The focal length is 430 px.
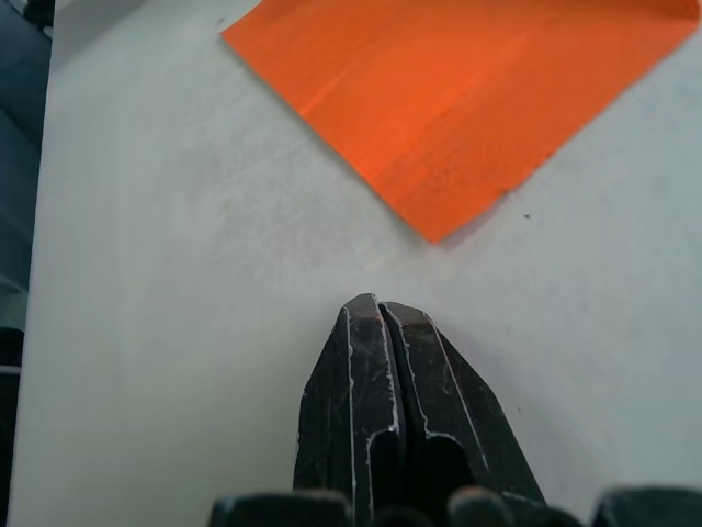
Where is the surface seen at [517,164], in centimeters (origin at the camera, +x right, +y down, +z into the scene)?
(4.2, -2.5, 10.9)

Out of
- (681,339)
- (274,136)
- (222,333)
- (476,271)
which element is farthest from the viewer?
(274,136)

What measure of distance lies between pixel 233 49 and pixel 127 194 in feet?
0.251

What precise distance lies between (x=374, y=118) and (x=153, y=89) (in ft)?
0.403

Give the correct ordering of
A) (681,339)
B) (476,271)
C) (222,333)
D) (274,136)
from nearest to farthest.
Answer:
(681,339) < (476,271) < (222,333) < (274,136)

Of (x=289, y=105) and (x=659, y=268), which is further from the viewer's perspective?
(x=289, y=105)

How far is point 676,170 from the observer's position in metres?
0.097

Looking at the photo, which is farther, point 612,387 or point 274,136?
point 274,136

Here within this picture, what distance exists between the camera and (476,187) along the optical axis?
4.36 inches

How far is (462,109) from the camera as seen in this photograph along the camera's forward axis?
0.121m

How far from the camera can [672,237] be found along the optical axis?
0.300 feet

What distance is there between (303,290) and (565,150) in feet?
0.254

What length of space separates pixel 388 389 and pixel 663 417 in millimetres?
55

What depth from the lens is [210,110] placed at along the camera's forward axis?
173mm

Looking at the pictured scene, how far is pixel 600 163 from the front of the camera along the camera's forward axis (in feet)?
0.339

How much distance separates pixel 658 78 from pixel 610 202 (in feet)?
0.123

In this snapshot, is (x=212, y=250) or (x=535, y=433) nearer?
(x=535, y=433)

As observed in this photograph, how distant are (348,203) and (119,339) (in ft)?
0.281

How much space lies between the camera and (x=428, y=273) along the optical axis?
0.353 ft

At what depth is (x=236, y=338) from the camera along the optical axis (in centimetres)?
12.2

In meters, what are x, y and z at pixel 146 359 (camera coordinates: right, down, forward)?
(-0.062, 0.029, 0.129)

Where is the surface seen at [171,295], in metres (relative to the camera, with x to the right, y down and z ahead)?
(-0.058, 0.010, 0.138)

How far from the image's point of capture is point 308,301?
0.119 metres
